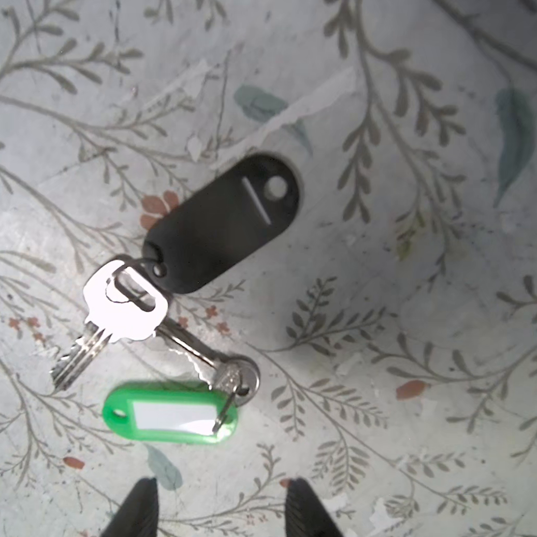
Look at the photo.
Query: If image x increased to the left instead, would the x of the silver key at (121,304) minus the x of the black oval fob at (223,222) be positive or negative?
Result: positive
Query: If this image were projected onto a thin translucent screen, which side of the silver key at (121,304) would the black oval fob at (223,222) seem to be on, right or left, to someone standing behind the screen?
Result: left
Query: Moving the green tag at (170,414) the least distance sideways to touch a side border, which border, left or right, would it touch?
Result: left
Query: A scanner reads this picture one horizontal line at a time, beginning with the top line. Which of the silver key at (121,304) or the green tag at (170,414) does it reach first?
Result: the silver key
